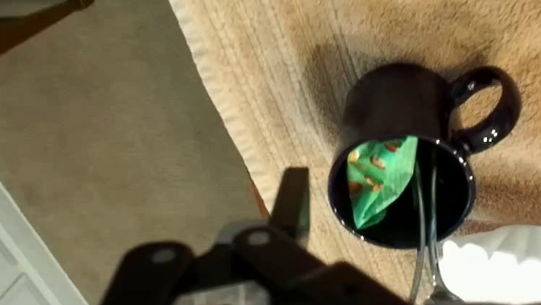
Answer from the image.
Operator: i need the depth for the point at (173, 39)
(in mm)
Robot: 1248 mm
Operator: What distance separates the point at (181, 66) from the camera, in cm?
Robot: 128.1 cm
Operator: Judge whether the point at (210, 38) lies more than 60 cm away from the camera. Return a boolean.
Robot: false
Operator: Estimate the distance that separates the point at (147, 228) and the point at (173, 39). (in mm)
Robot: 605 mm
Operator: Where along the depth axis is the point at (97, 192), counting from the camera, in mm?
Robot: 1581 mm
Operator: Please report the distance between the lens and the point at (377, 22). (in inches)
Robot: 13.2 in
